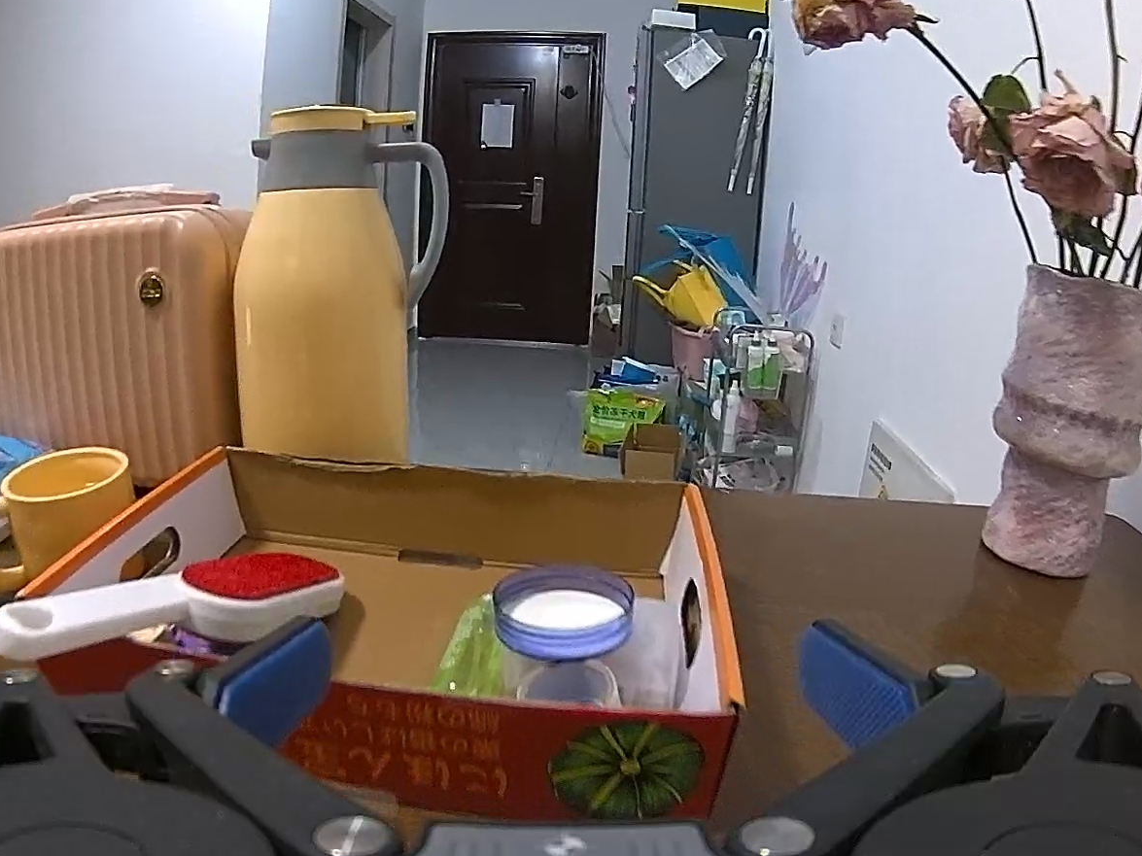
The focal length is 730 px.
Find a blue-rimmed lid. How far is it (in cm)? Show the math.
Position in the image: (525, 624)
Opposite edges: (495, 614), (632, 614)
Apparent span = 632 − 495 = 137 px
Physical span ≈ 6.3 cm
Depth = focal length × physical span ÷ apparent span = 730 × 6.3 ÷ 137 = 33.6 cm
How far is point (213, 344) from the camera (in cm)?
51.1
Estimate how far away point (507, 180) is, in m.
4.529
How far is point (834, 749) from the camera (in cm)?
32.3
